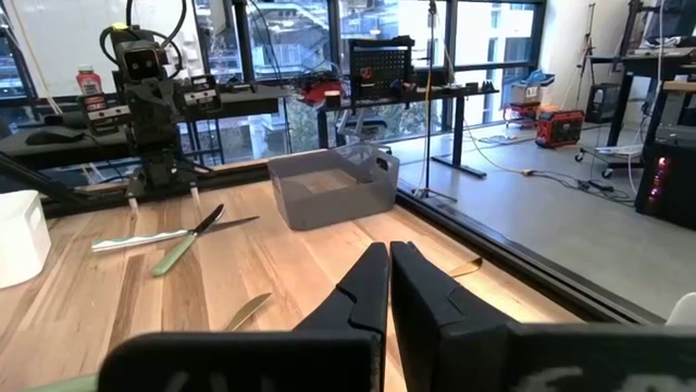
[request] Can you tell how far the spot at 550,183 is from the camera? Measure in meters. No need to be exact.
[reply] Roughly 3.05 m from the viewpoint.
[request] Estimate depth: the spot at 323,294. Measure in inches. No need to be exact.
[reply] Depth: 15 in.
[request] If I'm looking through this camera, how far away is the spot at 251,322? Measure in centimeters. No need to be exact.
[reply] It's roughly 35 cm from the lens.
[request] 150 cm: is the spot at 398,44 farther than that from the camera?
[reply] yes
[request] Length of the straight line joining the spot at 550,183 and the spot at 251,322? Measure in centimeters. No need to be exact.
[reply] ~326 cm
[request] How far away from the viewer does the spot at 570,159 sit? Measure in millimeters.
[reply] About 3596 mm.
